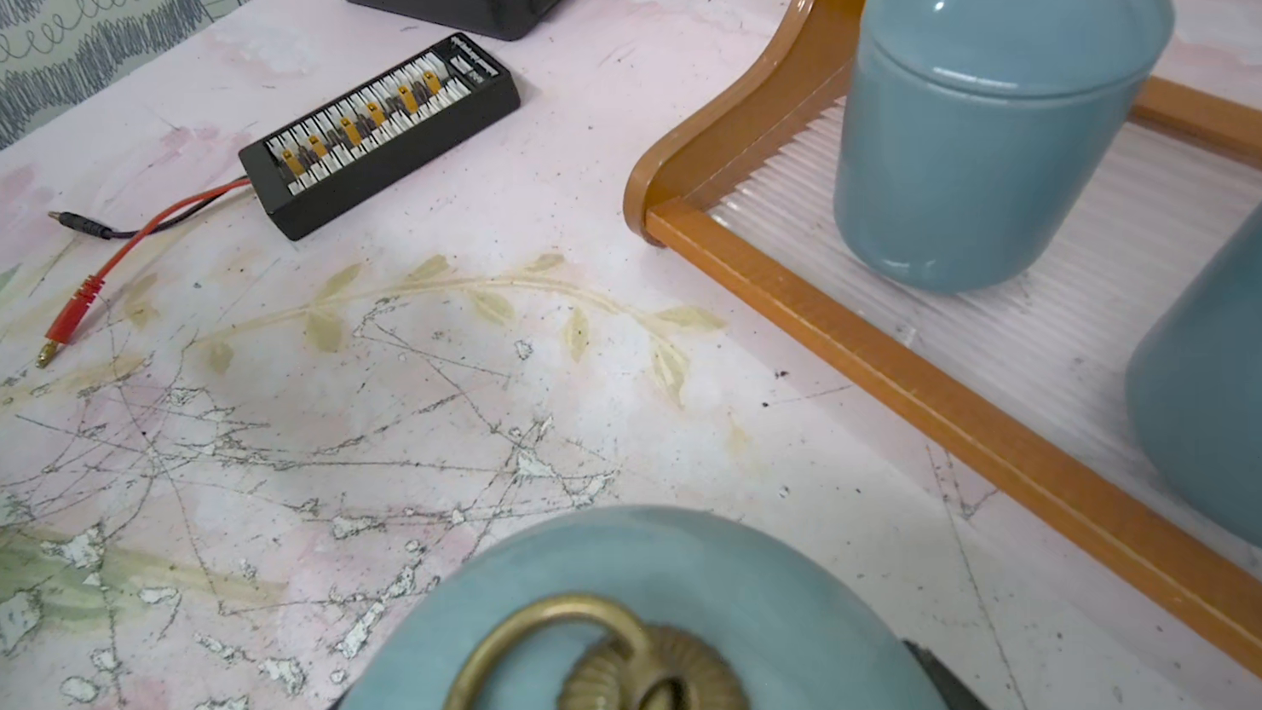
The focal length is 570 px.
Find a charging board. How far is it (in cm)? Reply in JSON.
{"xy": [380, 129], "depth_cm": 30.5}
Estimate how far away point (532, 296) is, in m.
0.252
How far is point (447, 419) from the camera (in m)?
0.225
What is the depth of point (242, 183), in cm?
31.3
